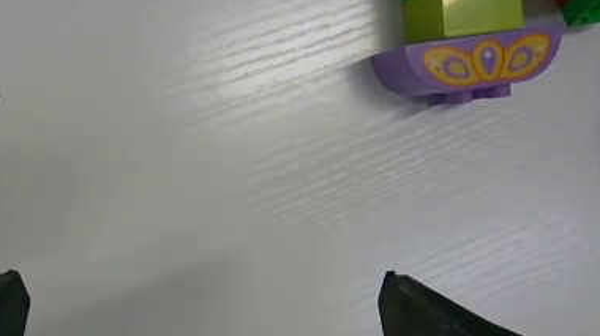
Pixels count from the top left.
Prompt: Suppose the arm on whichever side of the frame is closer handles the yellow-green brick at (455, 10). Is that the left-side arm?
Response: no

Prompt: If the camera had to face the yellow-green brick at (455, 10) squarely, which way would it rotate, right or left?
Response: right

